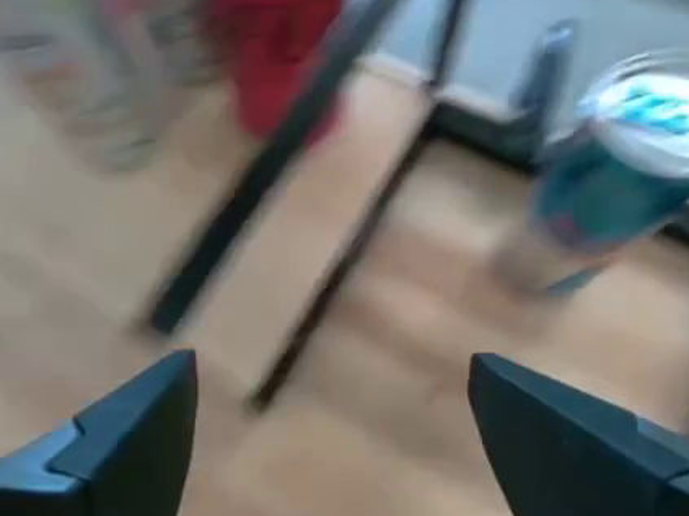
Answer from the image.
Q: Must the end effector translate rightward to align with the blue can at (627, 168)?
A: yes
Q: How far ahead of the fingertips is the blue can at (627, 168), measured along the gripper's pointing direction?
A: about 9.3 centimetres
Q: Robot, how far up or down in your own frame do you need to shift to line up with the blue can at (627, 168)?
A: 2.9 centimetres up
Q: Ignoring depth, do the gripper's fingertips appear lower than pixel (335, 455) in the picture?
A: no
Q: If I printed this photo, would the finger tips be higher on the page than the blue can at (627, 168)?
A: no
